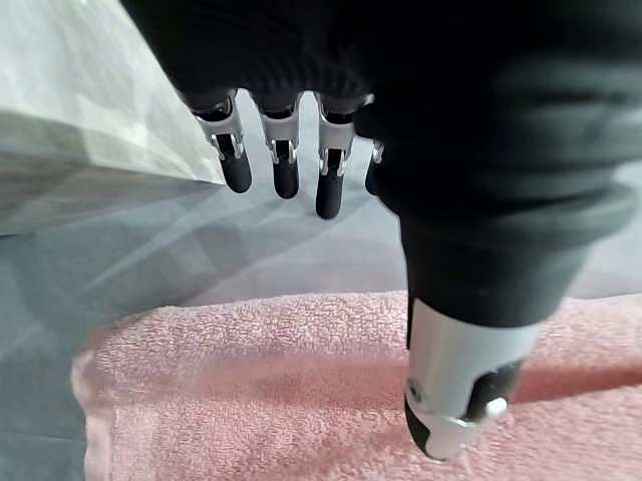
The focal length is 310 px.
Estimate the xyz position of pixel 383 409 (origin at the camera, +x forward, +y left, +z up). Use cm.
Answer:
(17.0, -3.2, -8.2)

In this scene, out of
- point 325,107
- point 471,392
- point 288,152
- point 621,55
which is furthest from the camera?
point 288,152

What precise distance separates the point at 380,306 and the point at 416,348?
0.265 feet

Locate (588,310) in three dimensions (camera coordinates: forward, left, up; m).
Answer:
(0.156, -0.133, -0.026)

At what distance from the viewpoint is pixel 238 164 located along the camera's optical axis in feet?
0.510

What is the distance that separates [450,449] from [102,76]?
175mm

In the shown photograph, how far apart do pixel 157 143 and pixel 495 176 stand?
132mm

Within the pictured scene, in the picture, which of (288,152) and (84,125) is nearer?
(84,125)

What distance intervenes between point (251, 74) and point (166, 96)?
8.8 centimetres

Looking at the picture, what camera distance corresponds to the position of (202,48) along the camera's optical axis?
7.0cm

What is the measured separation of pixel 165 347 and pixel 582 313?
22.7cm

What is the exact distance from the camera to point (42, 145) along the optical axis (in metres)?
0.085

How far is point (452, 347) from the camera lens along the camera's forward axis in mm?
80

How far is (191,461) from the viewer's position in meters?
0.177

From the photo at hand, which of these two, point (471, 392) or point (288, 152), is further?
point (288, 152)

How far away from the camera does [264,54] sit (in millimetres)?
69

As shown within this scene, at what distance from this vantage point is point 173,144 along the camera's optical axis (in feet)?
0.470

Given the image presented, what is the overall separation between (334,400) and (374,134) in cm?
15.4

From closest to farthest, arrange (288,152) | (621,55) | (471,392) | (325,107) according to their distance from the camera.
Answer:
(621,55) < (471,392) < (325,107) < (288,152)

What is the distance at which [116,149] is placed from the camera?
111 millimetres

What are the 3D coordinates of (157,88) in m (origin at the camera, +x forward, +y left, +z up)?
(0.135, 0.072, 0.074)

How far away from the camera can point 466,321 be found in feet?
0.238

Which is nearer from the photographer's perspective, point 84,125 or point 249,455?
point 84,125
